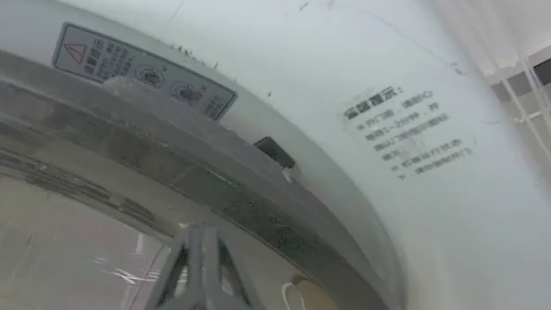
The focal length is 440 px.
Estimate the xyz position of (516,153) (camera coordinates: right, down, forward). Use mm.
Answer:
(86, 0, 177)

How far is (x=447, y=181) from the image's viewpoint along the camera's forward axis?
190mm

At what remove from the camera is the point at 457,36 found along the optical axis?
5.89 inches

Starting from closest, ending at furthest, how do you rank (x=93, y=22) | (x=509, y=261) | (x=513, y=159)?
(x=93, y=22) < (x=513, y=159) < (x=509, y=261)

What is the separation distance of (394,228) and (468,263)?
0.135 feet

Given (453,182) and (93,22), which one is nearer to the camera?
(93,22)

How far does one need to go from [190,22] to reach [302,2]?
3.8cm

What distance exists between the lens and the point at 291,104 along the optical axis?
174mm

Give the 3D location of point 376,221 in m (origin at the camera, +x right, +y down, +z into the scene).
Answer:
(0.046, 0.031, 0.212)

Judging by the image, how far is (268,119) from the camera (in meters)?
0.18

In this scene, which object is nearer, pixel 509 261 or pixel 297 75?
pixel 297 75

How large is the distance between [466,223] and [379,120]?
0.227 ft

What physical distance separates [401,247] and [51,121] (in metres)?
0.17

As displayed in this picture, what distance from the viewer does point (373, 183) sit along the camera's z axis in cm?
19.8

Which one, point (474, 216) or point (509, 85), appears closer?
point (509, 85)

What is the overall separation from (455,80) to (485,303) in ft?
0.47

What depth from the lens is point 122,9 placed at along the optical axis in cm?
15.5

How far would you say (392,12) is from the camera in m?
0.15

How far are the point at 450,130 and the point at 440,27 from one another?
0.04m

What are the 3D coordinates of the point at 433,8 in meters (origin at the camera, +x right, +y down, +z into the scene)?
(0.045, -0.042, 0.145)

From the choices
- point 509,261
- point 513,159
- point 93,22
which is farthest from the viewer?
point 509,261

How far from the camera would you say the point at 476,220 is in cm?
20.3

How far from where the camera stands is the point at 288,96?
17.2cm
